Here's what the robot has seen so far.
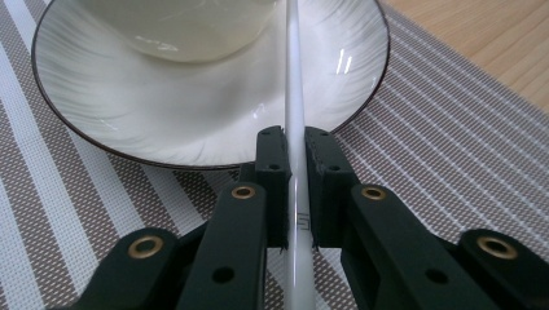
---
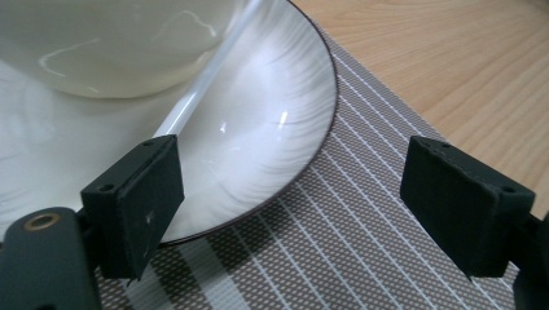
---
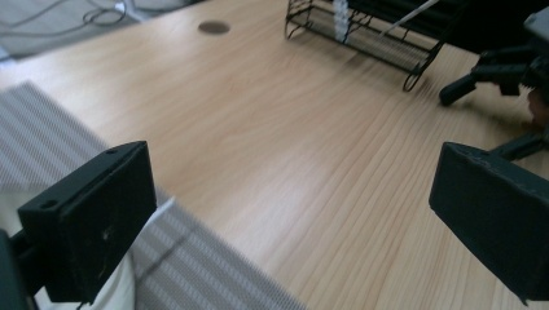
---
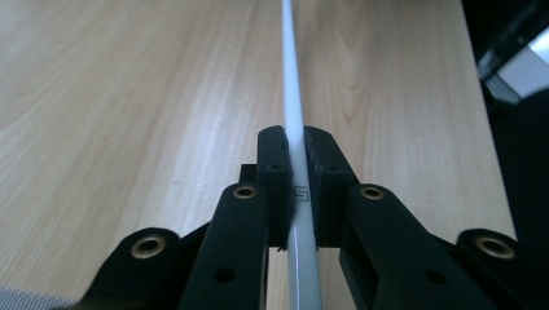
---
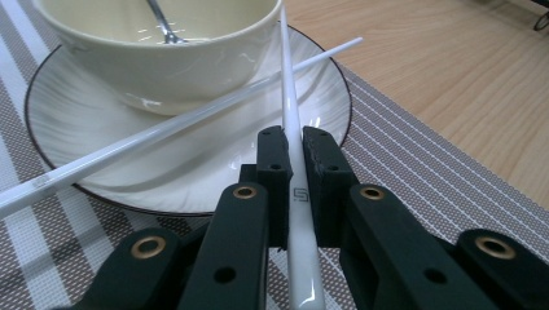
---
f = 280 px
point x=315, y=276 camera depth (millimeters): 73
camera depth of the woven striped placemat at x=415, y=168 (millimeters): 190
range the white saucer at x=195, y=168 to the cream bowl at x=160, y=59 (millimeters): 65
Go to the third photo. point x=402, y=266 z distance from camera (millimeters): 204
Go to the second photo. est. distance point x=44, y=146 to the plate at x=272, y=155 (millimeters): 99
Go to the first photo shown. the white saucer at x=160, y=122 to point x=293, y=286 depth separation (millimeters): 70
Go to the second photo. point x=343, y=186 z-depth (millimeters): 144
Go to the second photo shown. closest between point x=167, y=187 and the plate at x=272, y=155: point x=167, y=187
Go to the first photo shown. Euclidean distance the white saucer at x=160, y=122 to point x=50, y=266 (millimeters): 78
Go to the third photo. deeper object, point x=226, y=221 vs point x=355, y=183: point x=355, y=183
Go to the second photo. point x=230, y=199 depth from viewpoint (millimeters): 111
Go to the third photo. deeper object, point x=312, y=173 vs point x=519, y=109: point x=519, y=109
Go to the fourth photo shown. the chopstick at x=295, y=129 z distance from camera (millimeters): 126
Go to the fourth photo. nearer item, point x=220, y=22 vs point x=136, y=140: point x=136, y=140
